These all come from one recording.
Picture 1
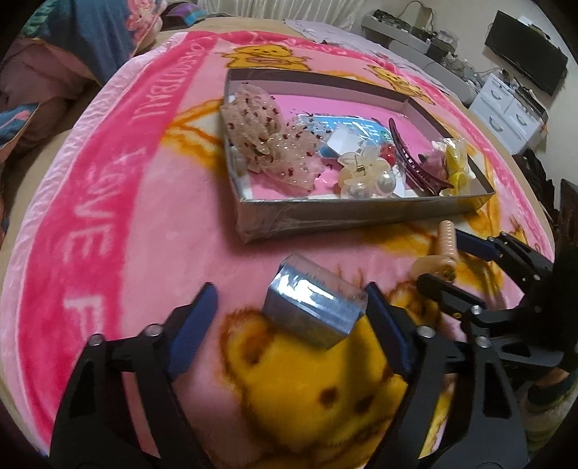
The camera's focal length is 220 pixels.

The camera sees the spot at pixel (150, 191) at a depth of 14.8 centimeters.
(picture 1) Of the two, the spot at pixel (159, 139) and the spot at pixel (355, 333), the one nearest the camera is the spot at pixel (355, 333).
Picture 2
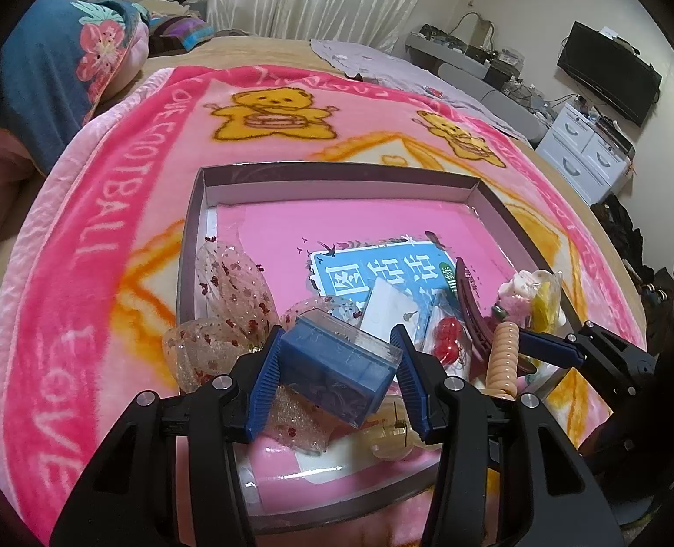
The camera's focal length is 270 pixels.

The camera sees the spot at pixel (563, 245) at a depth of 33.4 centimeters.
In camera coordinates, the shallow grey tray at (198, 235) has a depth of 16.2 centimeters.
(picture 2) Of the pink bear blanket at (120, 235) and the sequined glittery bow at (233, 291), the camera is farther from the pink bear blanket.
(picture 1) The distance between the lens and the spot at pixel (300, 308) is 8.9 centimeters.
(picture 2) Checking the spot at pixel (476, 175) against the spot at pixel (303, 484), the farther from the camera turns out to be the spot at pixel (476, 175).
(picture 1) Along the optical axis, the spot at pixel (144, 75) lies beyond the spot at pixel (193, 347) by 17.9 centimeters.
